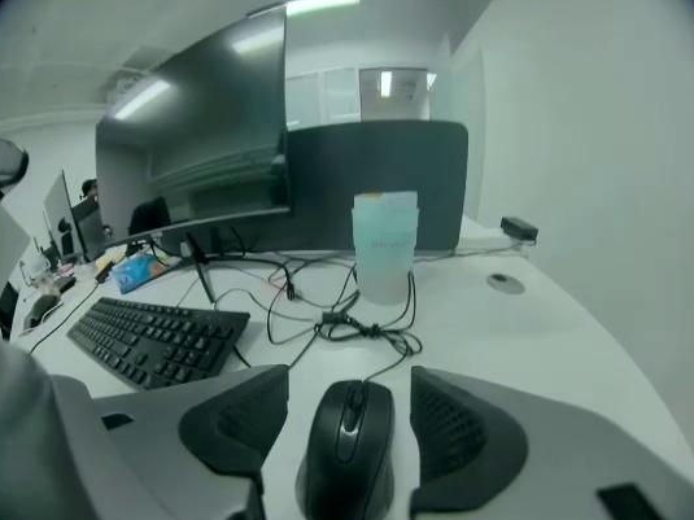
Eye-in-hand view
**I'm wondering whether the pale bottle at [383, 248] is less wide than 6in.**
yes

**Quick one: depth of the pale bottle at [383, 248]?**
0.221m from the camera.

